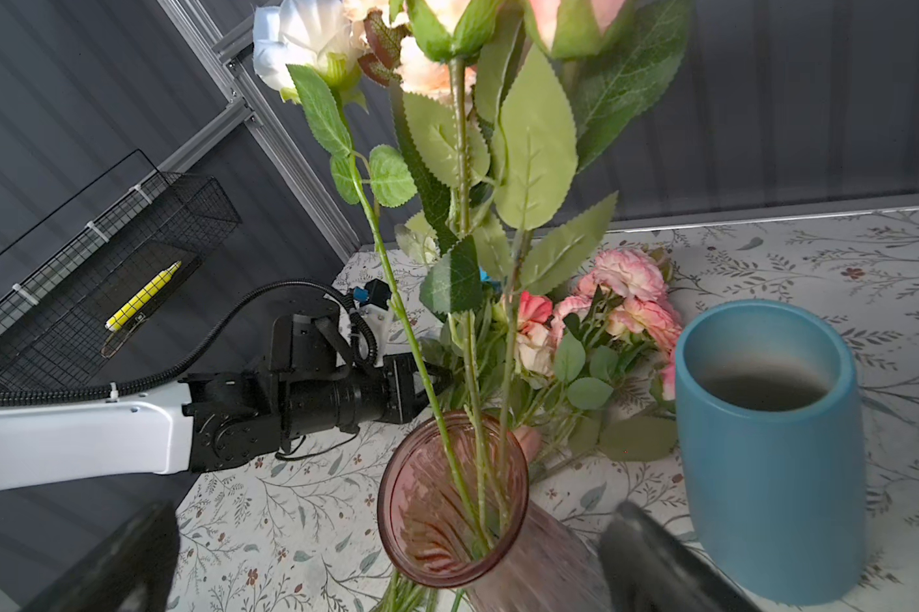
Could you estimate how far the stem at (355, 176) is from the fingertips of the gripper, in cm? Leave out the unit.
20.6

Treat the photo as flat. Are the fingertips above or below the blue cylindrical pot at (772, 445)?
Below

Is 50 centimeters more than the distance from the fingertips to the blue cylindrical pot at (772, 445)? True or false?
True

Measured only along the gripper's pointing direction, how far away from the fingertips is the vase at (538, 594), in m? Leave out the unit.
0.108

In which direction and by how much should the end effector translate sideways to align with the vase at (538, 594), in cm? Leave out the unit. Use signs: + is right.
9.2

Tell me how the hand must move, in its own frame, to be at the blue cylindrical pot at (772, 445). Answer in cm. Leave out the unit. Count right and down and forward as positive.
18.2, 7.4, 9.5

